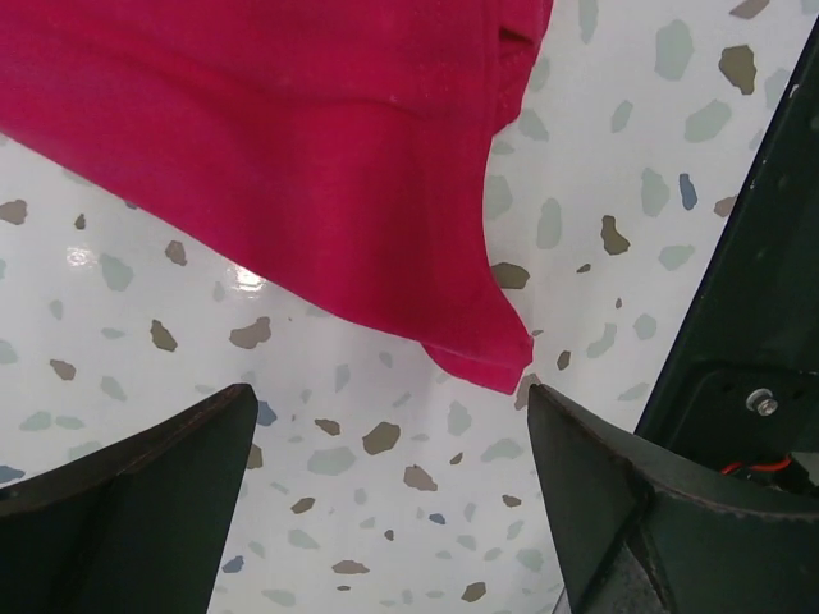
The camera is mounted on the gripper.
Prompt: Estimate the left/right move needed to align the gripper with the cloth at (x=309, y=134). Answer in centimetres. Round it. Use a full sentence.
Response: To be in line with the cloth at (x=309, y=134), the fingertips should slide 3 cm left.

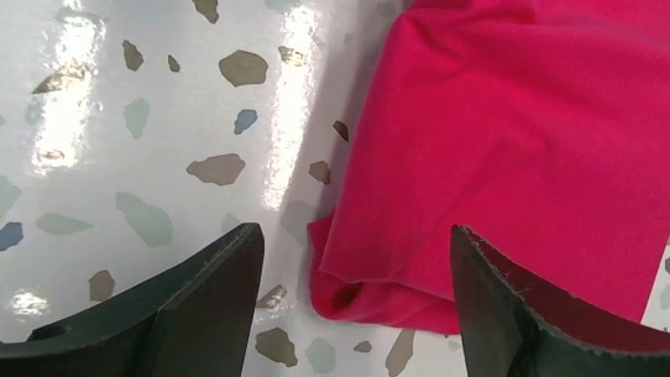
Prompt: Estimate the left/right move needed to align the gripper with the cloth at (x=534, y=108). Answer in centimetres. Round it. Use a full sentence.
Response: To be in line with the cloth at (x=534, y=108), the fingertips should slide 8 cm right.

